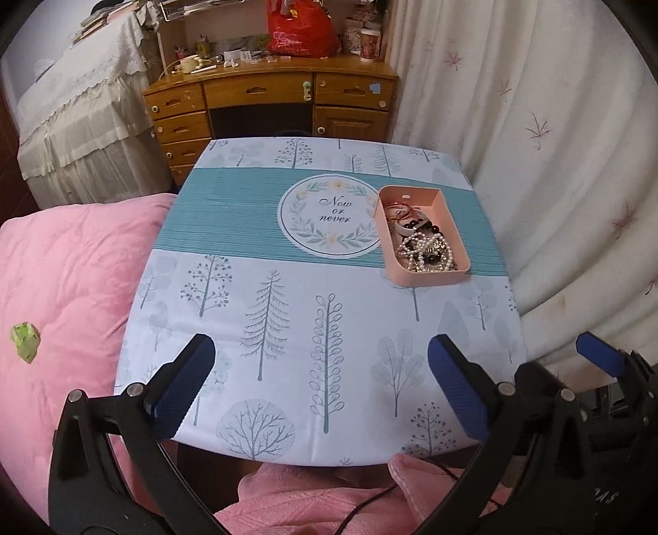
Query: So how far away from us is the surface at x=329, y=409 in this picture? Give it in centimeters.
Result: The surface at x=329, y=409 sits about 27.3 cm away.
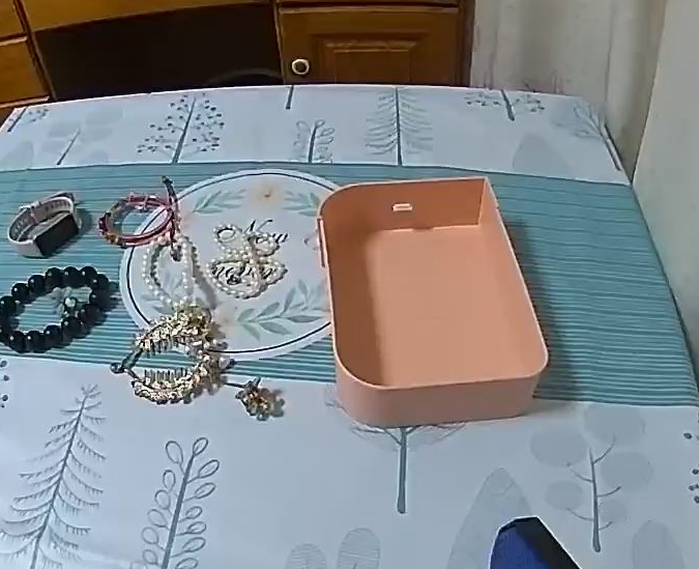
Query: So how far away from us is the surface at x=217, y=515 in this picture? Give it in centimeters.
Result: The surface at x=217, y=515 sits about 35.2 cm away.
